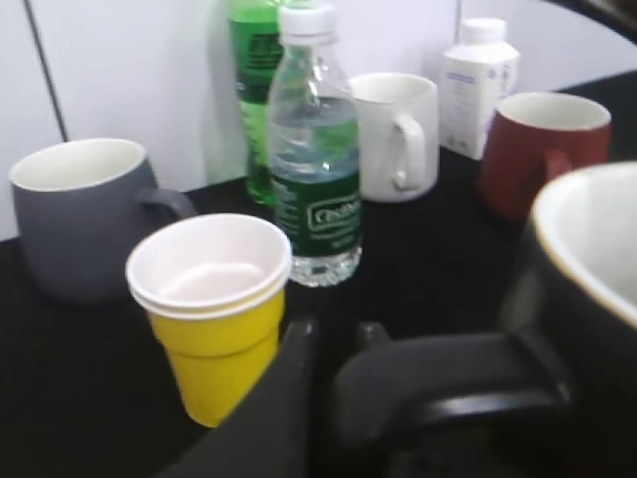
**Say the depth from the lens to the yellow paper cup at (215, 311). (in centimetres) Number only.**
22.1

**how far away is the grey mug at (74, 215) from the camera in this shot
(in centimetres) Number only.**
31.5

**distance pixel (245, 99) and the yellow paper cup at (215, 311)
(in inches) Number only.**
9.2

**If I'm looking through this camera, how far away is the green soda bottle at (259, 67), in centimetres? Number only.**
39.2

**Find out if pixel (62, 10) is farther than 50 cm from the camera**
No.

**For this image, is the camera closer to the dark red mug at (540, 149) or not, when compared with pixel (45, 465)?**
No.

